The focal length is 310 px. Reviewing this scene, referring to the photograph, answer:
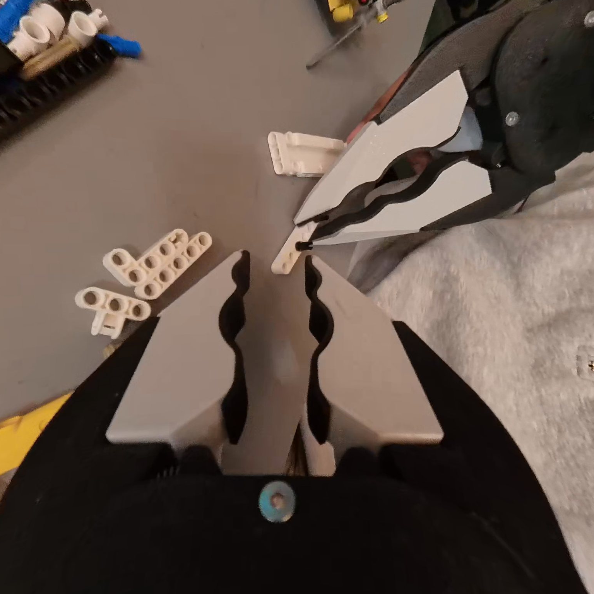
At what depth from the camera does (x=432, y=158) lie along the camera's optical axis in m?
0.192

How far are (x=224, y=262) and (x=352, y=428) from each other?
78mm

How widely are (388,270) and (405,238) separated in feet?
0.215

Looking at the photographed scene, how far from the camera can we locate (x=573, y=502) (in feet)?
0.619

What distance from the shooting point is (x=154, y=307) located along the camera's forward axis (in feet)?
0.407

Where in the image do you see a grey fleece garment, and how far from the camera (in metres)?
(514, 360), 0.232 metres

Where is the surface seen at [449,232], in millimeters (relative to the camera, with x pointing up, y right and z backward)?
(59, 136, -286)

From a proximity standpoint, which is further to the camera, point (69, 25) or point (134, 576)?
point (69, 25)

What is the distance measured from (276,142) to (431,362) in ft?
0.477

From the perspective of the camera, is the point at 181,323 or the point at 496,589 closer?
the point at 496,589

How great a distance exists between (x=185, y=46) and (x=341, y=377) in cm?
16.3

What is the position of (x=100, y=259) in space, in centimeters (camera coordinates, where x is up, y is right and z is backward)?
(1.4, -7.2, -11.0)

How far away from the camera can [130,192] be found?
0.119 metres

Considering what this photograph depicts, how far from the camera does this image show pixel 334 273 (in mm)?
119

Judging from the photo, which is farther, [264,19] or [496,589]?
[264,19]

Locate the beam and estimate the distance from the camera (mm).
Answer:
(287, 253), 170 mm

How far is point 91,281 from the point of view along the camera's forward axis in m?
0.108

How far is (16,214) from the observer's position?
0.093 metres

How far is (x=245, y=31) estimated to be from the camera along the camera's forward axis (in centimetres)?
16.8
